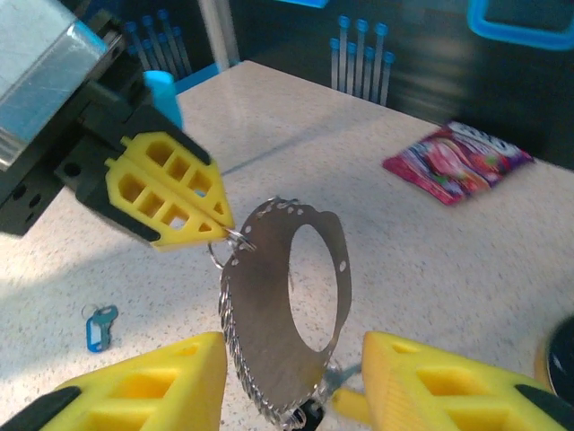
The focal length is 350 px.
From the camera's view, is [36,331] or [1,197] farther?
[36,331]

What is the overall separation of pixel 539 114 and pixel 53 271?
66.1 cm

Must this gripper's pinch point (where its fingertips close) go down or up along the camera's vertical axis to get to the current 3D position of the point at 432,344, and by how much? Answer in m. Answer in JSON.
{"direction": "down", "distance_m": 0.084}

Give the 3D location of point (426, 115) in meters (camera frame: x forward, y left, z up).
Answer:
(0.574, -0.227, 0.170)

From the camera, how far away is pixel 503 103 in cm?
48.0

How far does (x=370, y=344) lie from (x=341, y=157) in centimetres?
47.3

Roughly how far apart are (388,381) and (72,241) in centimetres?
51.3

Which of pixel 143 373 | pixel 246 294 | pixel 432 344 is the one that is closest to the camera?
pixel 143 373

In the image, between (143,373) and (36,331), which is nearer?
(143,373)

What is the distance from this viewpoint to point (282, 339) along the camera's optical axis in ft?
0.689

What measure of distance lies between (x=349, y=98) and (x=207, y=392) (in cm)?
64.8

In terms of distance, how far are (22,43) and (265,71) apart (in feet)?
2.443

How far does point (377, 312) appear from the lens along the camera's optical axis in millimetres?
359

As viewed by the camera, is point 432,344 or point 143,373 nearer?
point 143,373

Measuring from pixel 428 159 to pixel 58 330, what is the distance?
49.5 centimetres

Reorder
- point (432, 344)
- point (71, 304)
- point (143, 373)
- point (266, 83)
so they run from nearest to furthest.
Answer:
point (143, 373) < point (432, 344) < point (71, 304) < point (266, 83)

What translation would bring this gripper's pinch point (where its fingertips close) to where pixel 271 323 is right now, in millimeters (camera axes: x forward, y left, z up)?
(107, 11, -25)

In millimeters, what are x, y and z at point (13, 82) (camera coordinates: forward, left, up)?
(83, 65, 33)

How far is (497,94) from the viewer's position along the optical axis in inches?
18.84

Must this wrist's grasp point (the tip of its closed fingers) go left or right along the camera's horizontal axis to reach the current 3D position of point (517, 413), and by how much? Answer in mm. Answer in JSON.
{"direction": "right", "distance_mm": 35}

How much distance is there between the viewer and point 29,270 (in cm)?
44.8

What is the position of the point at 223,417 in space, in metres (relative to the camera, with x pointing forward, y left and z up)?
(0.307, 0.057, -0.174)

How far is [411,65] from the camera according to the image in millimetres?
545

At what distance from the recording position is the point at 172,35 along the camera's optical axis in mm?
750

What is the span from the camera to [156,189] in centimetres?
15.5

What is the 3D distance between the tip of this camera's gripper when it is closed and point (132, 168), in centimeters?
10.5

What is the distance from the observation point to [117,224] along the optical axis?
5.84 inches
